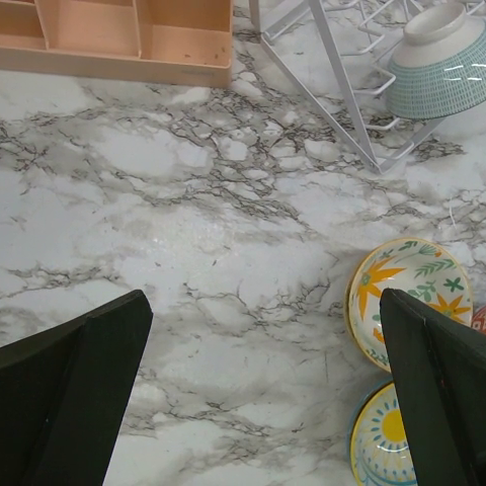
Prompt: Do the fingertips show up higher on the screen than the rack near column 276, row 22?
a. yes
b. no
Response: b. no

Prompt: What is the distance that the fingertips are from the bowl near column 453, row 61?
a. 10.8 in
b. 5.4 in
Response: a. 10.8 in

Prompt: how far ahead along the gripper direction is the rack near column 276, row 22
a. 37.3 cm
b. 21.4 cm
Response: a. 37.3 cm

